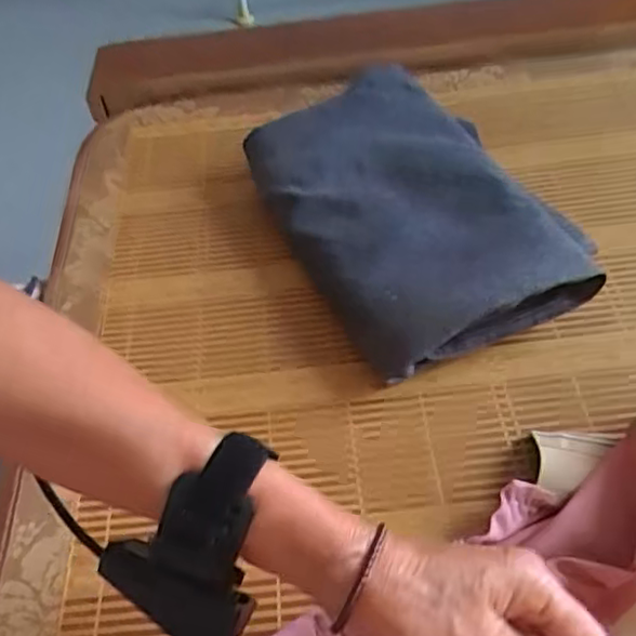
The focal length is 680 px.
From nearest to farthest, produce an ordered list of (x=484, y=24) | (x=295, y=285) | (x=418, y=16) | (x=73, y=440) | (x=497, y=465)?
(x=73, y=440) → (x=497, y=465) → (x=295, y=285) → (x=418, y=16) → (x=484, y=24)

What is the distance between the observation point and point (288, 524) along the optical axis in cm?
27.9

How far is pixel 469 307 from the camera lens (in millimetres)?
416

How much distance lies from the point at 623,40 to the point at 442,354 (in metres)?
0.457

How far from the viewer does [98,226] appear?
573mm

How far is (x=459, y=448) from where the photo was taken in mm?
426

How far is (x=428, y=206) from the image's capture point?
50.4cm

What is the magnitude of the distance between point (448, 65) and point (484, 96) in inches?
1.89

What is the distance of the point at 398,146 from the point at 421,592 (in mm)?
364

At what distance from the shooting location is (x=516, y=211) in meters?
0.483

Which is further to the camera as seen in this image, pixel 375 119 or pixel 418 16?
pixel 418 16

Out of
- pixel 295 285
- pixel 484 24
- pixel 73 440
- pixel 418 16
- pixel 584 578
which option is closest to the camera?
pixel 73 440

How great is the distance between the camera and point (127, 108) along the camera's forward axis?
67.9 centimetres

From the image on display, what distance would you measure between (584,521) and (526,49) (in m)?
0.516

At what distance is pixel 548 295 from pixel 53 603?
1.142ft

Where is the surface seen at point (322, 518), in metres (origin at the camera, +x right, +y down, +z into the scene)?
(0.002, 0.083, 0.281)

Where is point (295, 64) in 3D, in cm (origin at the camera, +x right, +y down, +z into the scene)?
(-2.2, -25.0, 67.0)

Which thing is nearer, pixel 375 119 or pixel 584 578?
pixel 584 578

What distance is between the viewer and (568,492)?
0.381 metres

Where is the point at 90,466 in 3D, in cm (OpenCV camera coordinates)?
(-9.3, 6.1, 27.9)

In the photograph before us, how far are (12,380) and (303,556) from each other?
0.446 ft

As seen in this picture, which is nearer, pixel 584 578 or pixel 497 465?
pixel 584 578

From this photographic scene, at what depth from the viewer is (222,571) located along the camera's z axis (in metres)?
0.299
